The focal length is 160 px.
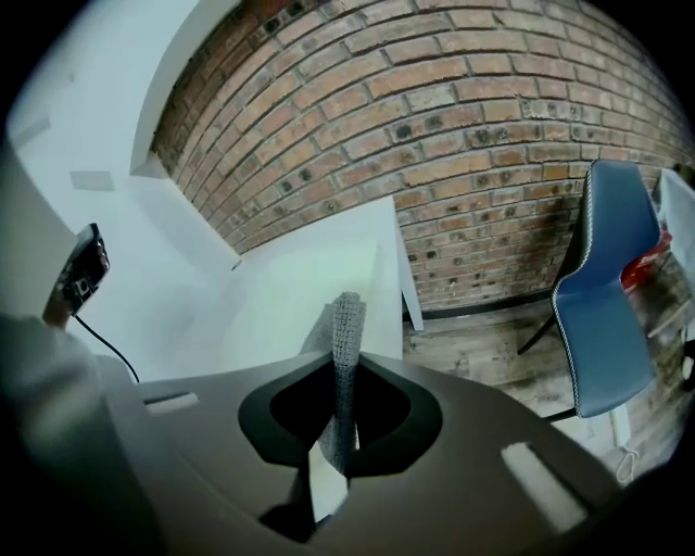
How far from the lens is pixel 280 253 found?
53.4 centimetres

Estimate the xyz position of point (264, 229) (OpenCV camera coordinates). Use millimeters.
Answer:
(-347, -180, 624)

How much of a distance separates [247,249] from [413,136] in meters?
0.814

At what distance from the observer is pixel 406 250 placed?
1.907 ft

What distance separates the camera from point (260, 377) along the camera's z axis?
0.208 ft

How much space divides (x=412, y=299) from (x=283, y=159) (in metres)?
0.712

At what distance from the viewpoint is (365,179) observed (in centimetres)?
42.0

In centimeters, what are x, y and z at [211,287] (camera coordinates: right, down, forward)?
(-65.1, 6.8, 64.4)

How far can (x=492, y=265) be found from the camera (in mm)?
538

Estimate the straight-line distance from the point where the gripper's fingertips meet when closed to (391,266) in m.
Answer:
0.199

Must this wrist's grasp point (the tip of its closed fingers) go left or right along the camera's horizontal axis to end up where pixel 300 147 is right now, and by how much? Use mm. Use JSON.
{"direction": "left", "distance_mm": 124}

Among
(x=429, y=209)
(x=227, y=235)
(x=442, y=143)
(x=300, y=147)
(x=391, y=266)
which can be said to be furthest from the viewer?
(x=227, y=235)

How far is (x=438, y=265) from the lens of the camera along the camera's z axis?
0.603 metres

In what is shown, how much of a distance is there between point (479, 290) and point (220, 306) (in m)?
1.117

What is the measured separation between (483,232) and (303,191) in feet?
2.015

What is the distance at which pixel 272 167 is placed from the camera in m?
0.428

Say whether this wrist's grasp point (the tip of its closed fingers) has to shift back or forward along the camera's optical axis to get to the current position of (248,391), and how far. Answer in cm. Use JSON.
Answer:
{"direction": "back", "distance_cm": 5.4}

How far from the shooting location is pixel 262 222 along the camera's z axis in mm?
595

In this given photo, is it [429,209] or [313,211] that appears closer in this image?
[429,209]

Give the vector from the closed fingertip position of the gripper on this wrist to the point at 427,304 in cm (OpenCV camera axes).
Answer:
(43.2, 11.7, 71.1)

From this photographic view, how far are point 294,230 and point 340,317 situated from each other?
57.7 centimetres

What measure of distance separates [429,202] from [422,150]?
5.89 inches

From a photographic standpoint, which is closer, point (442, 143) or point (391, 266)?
point (391, 266)

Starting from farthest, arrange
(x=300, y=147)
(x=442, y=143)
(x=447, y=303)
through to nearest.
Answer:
1. (x=447, y=303)
2. (x=300, y=147)
3. (x=442, y=143)

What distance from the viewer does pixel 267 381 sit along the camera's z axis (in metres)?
0.061

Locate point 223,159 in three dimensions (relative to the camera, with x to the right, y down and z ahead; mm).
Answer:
(-427, -390, 409)

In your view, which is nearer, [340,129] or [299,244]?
[340,129]
